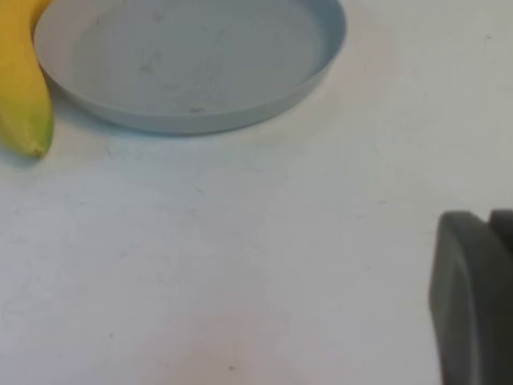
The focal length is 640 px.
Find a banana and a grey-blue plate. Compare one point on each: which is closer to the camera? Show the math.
Banana: at (3, 61), depth ≈ 31.7 cm
Grey-blue plate: at (321, 46), depth ≈ 36.3 cm
Compare the depths: 31.7 < 36.3
Closer: banana
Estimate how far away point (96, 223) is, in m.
0.278
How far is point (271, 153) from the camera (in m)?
0.310
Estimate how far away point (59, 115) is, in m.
0.331
